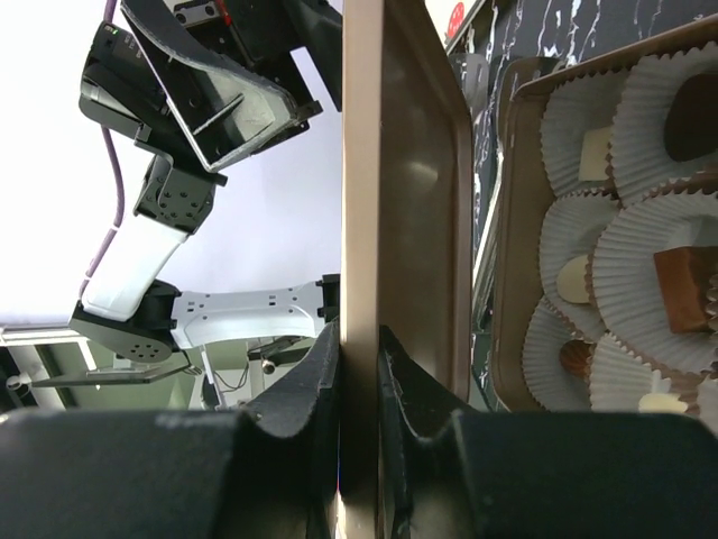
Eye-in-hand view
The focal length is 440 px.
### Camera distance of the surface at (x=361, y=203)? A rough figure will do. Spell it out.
eleven centimetres

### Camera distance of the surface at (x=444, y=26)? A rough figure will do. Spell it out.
fifty centimetres

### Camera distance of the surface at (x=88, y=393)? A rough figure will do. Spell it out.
two hundred ninety-eight centimetres

